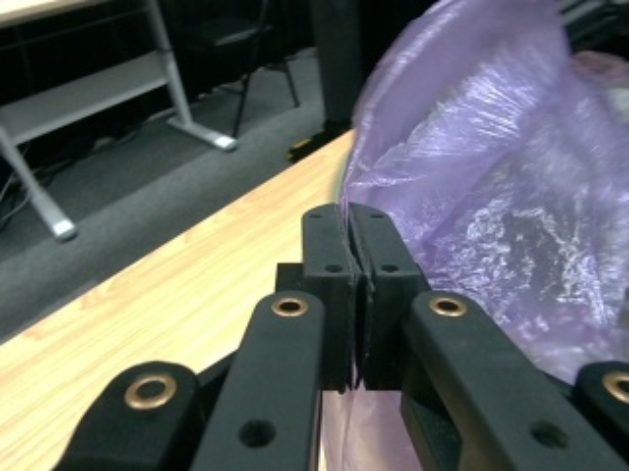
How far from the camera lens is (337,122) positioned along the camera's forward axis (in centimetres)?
173.9

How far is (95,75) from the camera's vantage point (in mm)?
1791

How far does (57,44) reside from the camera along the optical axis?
1.701 m

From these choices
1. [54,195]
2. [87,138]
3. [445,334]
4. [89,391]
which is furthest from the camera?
[87,138]

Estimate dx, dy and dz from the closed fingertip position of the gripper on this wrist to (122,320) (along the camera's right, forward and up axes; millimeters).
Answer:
(-185, 276, -71)

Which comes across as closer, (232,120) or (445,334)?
(445,334)

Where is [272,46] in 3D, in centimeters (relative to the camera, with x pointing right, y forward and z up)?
(-24.2, 243.2, 108.5)

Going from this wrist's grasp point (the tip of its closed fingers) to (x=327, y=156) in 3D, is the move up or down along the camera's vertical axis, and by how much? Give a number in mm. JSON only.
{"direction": "up", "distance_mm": 117}

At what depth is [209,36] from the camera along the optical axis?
1.847m

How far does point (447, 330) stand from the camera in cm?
6.9

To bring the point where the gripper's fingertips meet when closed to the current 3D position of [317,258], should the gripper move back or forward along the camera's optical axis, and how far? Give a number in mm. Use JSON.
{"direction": "back", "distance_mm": 23}

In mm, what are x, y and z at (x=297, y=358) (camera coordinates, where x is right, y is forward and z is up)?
(-2, 63, -18)

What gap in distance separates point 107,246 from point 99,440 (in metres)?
1.619

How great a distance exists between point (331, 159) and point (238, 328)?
0.956ft

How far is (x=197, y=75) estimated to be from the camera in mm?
2175

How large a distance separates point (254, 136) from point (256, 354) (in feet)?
6.759

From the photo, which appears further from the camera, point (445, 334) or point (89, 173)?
point (89, 173)

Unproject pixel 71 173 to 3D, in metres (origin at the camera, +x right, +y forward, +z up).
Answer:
(-1.093, 1.895, 0.279)

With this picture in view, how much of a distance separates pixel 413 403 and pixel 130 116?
2.351 meters

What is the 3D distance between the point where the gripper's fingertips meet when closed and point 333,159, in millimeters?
480

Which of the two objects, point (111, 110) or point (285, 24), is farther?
point (285, 24)

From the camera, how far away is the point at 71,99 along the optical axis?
1.728m

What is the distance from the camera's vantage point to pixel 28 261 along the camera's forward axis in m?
1.470

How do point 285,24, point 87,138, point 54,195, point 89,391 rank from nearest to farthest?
point 89,391
point 54,195
point 87,138
point 285,24

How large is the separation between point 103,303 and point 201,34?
1.771m

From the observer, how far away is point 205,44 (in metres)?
1.818

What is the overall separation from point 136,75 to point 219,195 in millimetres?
722
